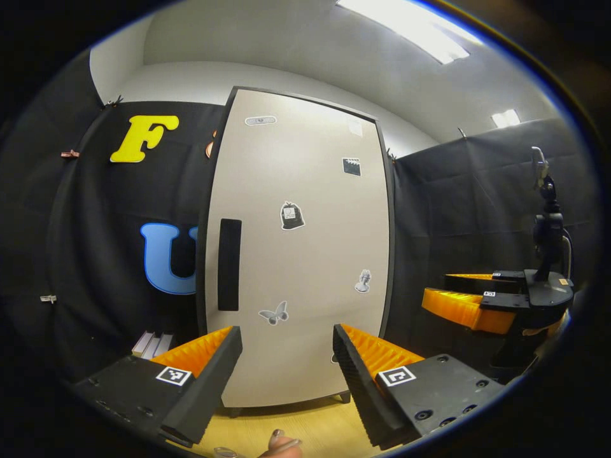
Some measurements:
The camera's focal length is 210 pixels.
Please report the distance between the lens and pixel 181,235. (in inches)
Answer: 26.0 in.
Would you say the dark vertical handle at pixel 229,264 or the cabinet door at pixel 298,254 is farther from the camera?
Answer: The cabinet door.
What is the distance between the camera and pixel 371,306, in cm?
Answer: 37.7 cm.
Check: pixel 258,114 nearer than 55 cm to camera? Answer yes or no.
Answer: Yes.
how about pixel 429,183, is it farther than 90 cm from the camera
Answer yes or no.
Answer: Yes.
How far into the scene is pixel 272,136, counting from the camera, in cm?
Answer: 34.9 cm.
